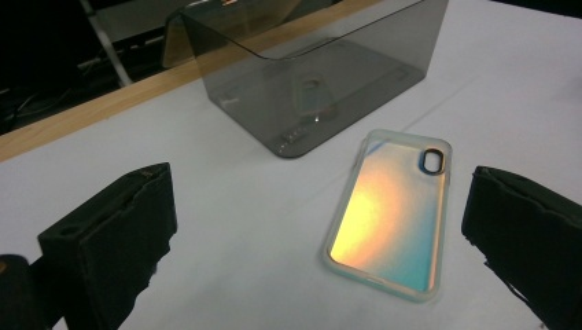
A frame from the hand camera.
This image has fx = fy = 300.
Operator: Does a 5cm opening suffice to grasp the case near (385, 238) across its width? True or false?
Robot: False
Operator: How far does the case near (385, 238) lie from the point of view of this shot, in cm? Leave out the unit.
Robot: 21.4
